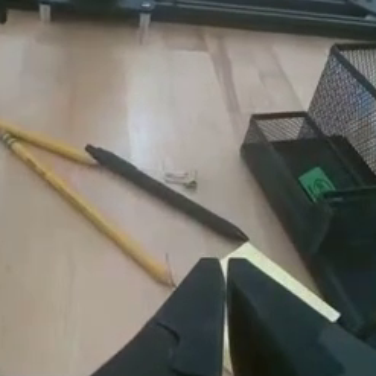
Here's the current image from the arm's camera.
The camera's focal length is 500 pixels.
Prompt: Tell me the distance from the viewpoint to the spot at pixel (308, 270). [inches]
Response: 13.6 in

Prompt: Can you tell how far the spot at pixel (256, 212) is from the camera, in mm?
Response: 378 mm

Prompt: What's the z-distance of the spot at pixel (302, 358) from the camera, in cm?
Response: 6.3 cm

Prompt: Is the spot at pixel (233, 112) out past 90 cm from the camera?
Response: no

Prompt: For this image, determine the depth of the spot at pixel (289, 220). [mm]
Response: 362 mm

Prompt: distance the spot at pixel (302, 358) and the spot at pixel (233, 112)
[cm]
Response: 41.6 cm

